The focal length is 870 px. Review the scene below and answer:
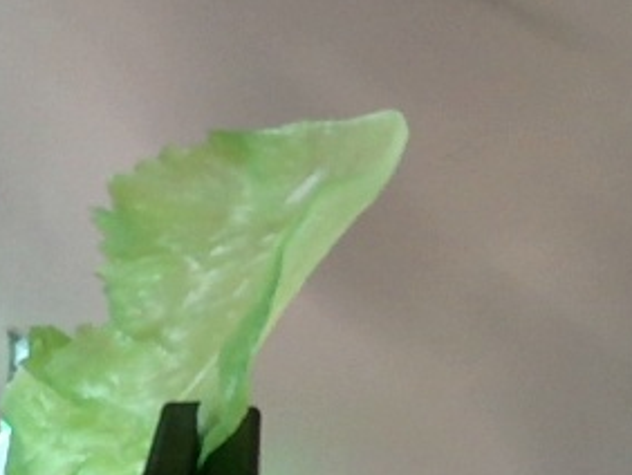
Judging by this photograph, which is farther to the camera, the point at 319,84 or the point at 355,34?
the point at 319,84

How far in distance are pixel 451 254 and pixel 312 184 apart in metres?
0.177

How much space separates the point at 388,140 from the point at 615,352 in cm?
18.0

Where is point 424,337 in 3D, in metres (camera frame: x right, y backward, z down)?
(0.043, -0.358, 0.039)

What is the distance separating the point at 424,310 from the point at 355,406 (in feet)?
0.261

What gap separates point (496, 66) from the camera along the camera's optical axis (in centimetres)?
27.5

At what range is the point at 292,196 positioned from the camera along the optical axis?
0.160m

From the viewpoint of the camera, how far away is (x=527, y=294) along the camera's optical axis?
0.314 metres

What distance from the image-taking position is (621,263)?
0.934 ft

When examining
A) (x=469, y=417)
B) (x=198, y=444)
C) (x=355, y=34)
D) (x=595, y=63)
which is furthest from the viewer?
(x=469, y=417)

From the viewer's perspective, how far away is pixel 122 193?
0.172 meters

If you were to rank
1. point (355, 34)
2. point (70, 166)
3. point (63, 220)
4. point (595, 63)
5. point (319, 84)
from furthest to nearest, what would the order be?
point (63, 220)
point (70, 166)
point (319, 84)
point (355, 34)
point (595, 63)

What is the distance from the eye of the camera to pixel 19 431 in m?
0.187

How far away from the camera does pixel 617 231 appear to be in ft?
0.919

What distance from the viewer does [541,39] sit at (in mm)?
262

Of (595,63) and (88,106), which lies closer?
(595,63)

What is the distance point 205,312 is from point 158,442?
2.7cm

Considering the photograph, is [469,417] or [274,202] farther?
[469,417]

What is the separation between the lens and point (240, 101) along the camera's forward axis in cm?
36.0

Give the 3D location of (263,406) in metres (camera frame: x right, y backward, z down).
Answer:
(-0.028, -0.457, 0.086)

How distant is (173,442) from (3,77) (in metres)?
0.378

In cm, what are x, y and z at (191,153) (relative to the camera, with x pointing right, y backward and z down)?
(-2.4, -16.7, -1.6)

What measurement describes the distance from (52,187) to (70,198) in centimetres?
1.6
